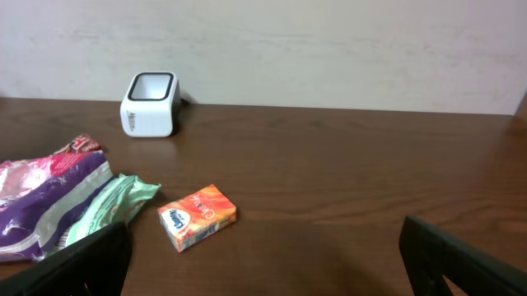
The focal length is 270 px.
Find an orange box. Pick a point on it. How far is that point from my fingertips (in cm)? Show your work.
Where the fingertips would meet: pixel (260, 244), depth ≈ 9.5 cm
Orange box: pixel (194, 216), depth ≈ 28.5 cm
Forward = object depth - fingertip depth = 28.5 - 9.5 = 19.0 cm
Right of the fingertips ≈ -7.1 cm
Down from the fingertips ≈ 4.0 cm
Distance = sqrt(forward^2 + right^2 + down^2) = sqrt(19.0^2 + (-7.1)^2 + 4.0^2) = 20.7 cm
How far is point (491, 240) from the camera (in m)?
0.298
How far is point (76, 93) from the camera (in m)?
0.619
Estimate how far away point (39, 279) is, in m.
0.061
